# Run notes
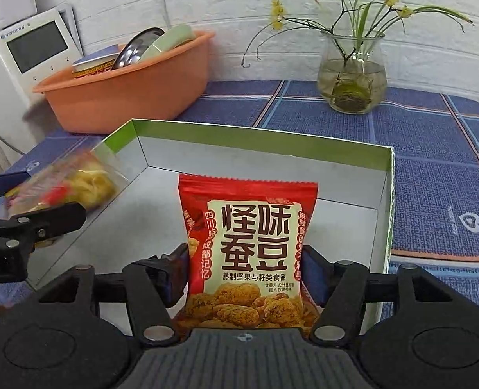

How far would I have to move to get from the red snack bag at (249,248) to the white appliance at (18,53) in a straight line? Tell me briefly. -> Approximately 723 mm.
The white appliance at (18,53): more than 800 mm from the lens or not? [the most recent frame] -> No.
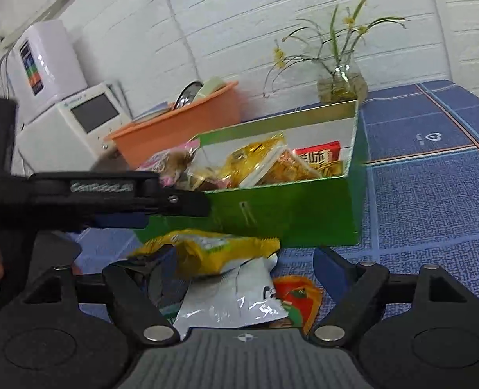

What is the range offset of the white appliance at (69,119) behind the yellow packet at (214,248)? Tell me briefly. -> Roughly 514 mm farther from the camera.
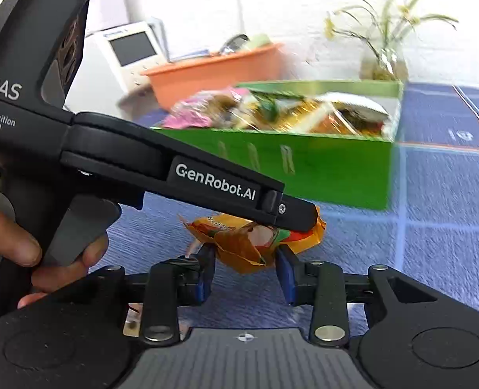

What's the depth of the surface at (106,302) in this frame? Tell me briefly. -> Roughly 67 mm.
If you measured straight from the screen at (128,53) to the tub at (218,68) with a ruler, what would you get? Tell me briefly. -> My estimate is 403 mm.
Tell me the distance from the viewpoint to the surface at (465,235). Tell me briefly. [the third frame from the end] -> Around 209 mm.
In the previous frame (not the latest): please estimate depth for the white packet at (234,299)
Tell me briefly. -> Approximately 174 mm.
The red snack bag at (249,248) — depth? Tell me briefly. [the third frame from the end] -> Close to 127 mm.
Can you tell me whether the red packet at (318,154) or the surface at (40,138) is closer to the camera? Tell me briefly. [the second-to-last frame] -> Closer: the red packet at (318,154)
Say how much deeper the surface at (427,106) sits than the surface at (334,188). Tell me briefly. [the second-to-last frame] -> About 225 mm further away.
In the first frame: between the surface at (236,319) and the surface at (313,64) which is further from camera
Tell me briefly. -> Looks like the surface at (313,64).
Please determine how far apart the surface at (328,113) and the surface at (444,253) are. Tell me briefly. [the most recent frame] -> Straight line: 172 mm.
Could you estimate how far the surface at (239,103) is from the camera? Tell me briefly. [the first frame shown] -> Estimated at 485 mm.
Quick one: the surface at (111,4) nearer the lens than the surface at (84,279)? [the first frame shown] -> No.
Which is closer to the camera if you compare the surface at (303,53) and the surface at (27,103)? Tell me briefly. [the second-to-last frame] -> The surface at (303,53), I think.
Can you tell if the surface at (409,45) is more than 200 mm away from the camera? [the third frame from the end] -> Yes.
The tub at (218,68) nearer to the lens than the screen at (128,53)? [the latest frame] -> Yes.
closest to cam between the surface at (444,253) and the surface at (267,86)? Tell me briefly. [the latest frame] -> The nearer one is the surface at (444,253).
